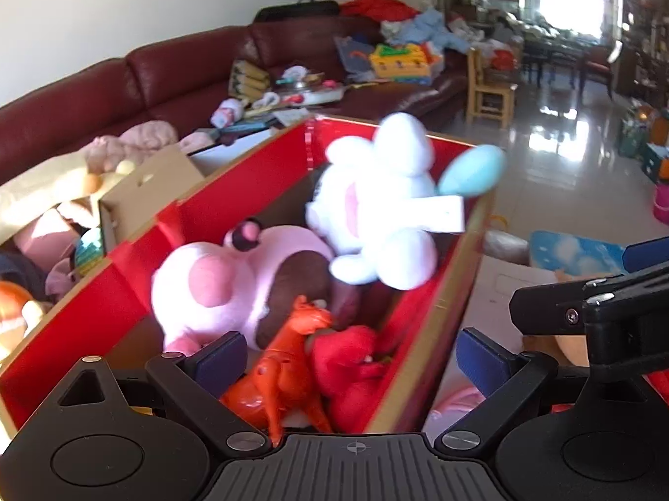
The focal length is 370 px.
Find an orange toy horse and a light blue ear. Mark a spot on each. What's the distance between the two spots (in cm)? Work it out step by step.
Orange toy horse: pixel (279, 384), depth ≈ 27.1 cm
Light blue ear: pixel (476, 171), depth ≈ 30.7 cm
Gap across the image ≈ 24.1 cm
Depth gap = 30.7 − 27.1 = 3.6 cm
Straight-line distance = √(gap across the image² + depth gap²) = √(24.1² + 3.6²) = 24.4 cm
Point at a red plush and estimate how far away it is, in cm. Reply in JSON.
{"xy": [347, 377], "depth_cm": 29.4}
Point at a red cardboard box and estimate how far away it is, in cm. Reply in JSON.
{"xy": [105, 317], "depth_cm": 27.6}
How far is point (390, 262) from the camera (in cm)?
29.1
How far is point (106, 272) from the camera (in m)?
0.27
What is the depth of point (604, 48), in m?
3.46
